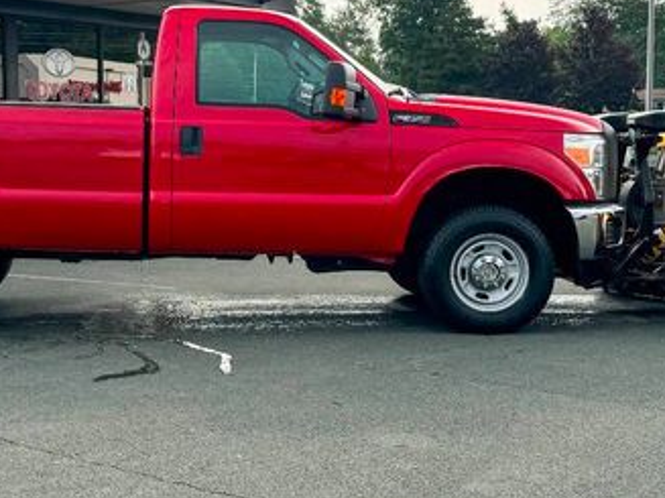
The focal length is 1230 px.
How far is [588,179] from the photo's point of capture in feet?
27.8

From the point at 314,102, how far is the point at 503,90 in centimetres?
6806

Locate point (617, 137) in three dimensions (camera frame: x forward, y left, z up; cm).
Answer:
(900, -203, 80)

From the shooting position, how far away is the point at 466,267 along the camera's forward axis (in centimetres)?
845

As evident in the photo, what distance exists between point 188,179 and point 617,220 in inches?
118

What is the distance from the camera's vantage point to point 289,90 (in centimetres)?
831

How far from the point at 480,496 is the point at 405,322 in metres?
4.22

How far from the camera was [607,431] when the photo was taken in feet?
19.3

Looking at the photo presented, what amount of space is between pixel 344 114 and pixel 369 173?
0.44m

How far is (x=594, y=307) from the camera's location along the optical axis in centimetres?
975

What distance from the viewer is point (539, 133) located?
8.43 m

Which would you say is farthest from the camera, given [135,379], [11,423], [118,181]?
[118,181]

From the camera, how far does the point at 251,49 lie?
8329mm

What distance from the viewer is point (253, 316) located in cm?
928

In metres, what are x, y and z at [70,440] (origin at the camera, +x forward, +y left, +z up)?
(5.49, 1.18, -0.86)

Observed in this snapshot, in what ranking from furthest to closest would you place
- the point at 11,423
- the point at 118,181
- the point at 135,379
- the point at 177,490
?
the point at 118,181, the point at 135,379, the point at 11,423, the point at 177,490

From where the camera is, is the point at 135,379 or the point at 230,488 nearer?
the point at 230,488

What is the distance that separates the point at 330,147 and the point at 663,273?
2730 millimetres

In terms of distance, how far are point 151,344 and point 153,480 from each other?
123 inches

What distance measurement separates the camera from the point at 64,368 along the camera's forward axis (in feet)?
23.3

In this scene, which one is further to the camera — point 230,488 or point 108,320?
point 108,320

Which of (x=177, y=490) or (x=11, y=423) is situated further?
(x=11, y=423)

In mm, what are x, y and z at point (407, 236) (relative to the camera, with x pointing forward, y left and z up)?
(8550, -514, 85)
